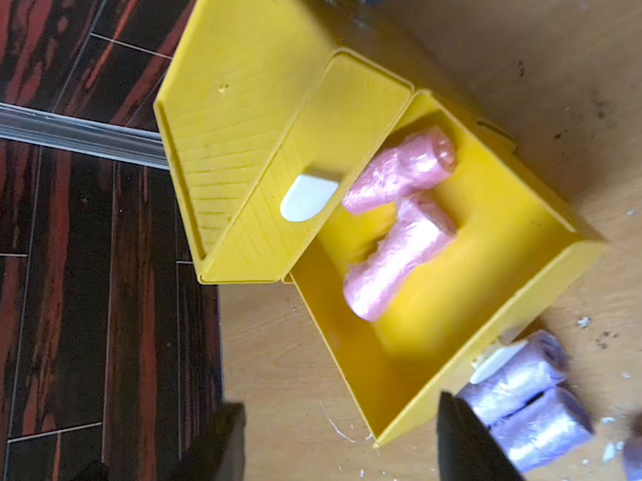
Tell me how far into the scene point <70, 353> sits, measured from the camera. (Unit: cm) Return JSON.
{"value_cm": 64.4}
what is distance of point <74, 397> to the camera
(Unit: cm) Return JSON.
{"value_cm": 63.8}
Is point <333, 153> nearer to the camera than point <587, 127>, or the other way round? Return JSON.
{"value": "point <333, 153>"}
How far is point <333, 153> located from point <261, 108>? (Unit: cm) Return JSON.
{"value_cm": 5.5}
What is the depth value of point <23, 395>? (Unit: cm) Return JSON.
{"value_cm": 60.1}
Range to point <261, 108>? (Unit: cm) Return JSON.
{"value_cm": 27.0}
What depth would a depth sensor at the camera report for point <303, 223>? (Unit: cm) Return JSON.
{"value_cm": 31.4}
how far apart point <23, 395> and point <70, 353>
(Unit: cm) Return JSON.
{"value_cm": 6.8}
